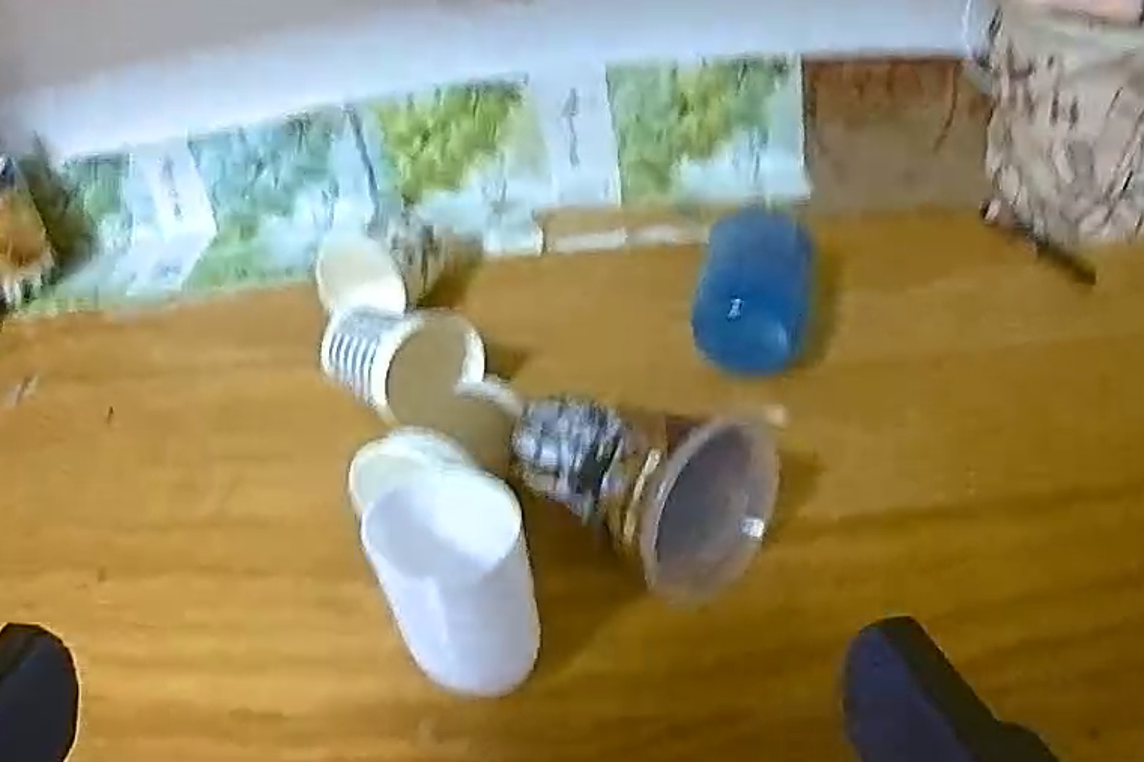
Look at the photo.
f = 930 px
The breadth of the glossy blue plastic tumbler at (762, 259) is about 7 centimeters.
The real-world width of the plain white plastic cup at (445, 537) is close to 6 centimeters.
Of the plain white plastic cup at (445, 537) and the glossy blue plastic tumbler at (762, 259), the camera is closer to the plain white plastic cup.
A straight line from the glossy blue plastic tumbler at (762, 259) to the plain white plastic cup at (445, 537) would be 27 centimeters long.
